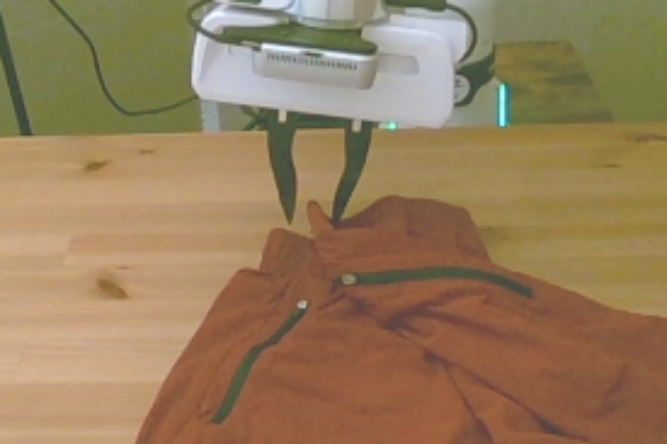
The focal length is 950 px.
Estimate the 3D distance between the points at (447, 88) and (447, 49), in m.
0.03
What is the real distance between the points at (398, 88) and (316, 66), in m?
0.06
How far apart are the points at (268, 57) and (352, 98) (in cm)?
7.1
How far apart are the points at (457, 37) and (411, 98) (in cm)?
5.5
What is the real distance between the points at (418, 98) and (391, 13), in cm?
6.5
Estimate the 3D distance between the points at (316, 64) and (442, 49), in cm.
9.4
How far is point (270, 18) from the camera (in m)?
0.69
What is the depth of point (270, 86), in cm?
72.6
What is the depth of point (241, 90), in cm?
73.2
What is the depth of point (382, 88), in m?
0.71
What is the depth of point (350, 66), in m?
0.71
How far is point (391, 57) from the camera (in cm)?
70.2
